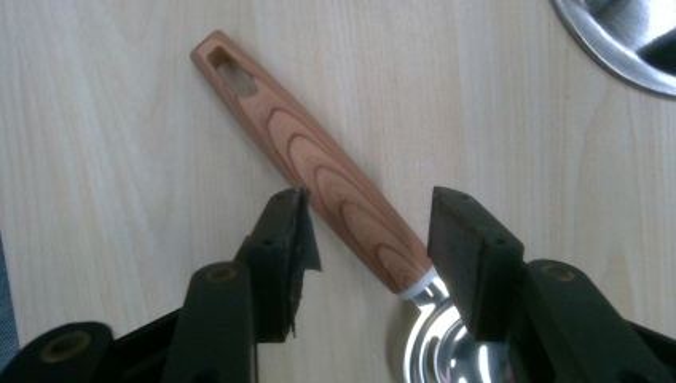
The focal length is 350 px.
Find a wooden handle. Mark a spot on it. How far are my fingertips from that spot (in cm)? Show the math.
Where the fingertips would meet: pixel (364, 211), depth ≈ 11.2 cm
Wooden handle: pixel (302, 149), depth ≈ 12.9 cm
Ahead = object depth - fingertip depth = 12.9 - 11.2 = 1.7 cm
Right of the fingertips ≈ -2.2 cm
Down from the fingertips ≈ -2.2 cm
Straight-line distance = √(ahead² + right² + down²) = √(1.7² + (-2.2)² + (-2.2)²) = 3.5 cm
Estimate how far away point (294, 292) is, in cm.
8.3
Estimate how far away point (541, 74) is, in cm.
14.4
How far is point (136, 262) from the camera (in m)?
0.146
